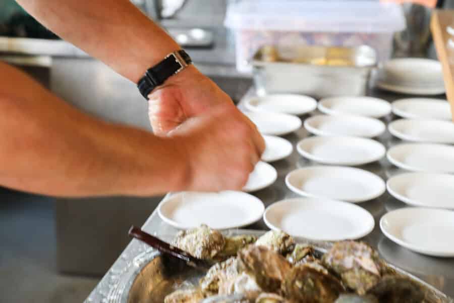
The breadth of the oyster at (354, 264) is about 0.2 feet.
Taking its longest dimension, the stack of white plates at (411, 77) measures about 0.5 feet.
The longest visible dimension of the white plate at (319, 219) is 0.5 feet.
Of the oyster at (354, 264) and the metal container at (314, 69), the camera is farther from the metal container.
